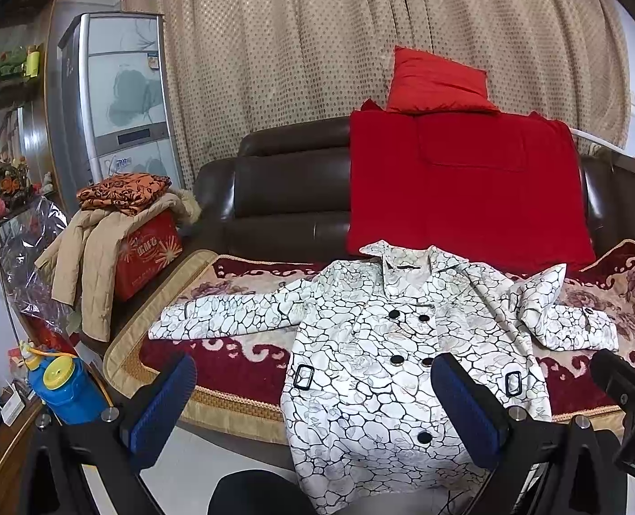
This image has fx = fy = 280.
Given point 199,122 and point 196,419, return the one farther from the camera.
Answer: point 199,122
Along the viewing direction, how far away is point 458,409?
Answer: 80 mm
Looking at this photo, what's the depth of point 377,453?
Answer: 367 mm
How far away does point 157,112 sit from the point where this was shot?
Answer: 1010 mm
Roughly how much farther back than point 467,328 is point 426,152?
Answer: 331 mm
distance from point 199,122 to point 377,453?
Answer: 1433 mm
